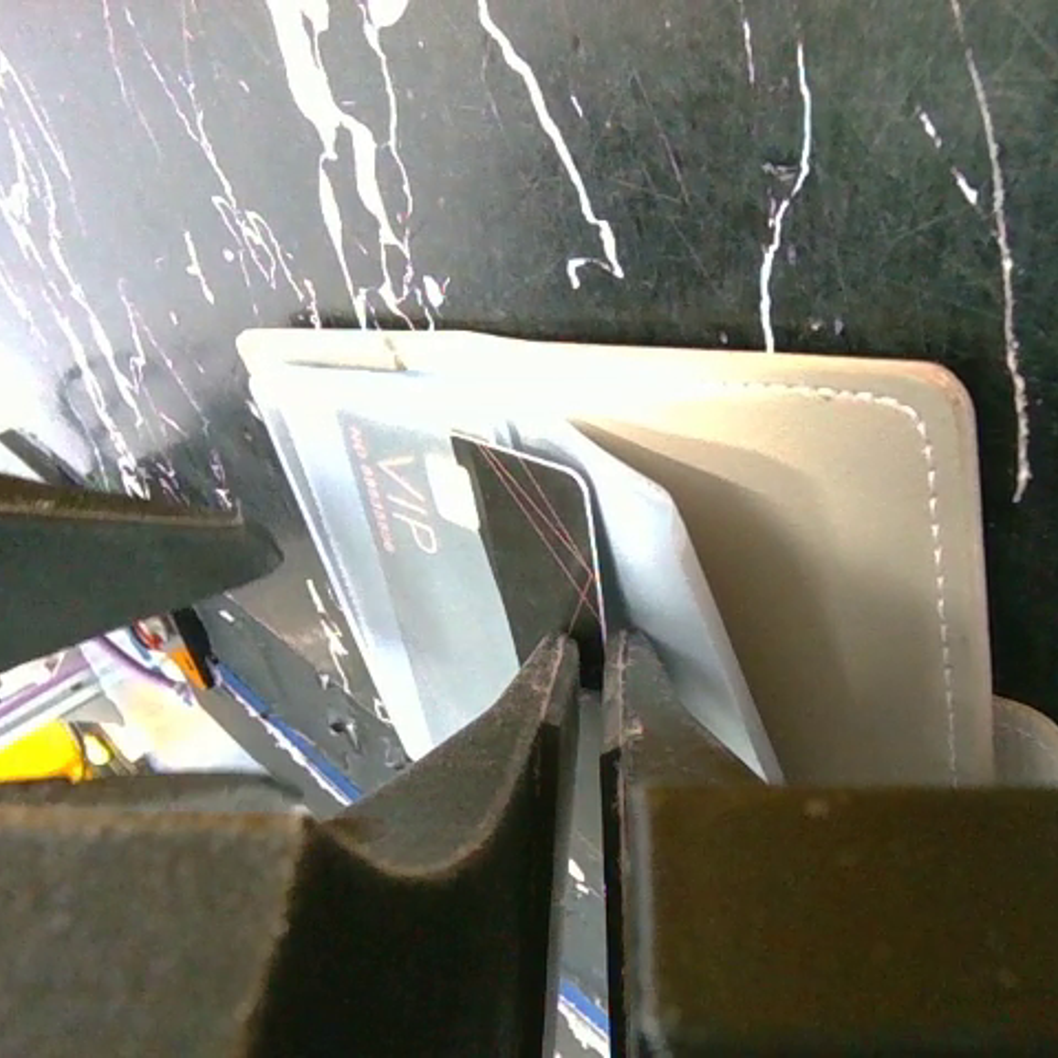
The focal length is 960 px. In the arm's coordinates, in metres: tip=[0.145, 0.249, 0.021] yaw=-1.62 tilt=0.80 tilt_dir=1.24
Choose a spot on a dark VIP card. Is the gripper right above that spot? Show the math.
Dark VIP card: at (525, 490)
Where the gripper would land: (636, 619)
Gap right in the image: about -0.016 m
Gap up in the image: about 0.021 m
Image right, in the arm's axes = (cos(yaw), sin(yaw)) = (cos(-1.62), sin(-1.62)) = (-0.049, -0.999)
Image up, in the arm's axes = (-sin(yaw), cos(yaw)) = (0.999, -0.049)
Move = gap right * image right + gap up * image up = -0.016 * (-0.049, -0.999) + 0.021 * (0.999, -0.049) = (0.022, 0.015) m
Target = tip + move = (0.145, 0.249) + (0.022, 0.015) = (0.167, 0.264) m
Length of the move = sqrt(0.022^2 + 0.015^2) = 0.027 m
Lined up (within 0.02 m)? 0.027 >= 0.02, so no
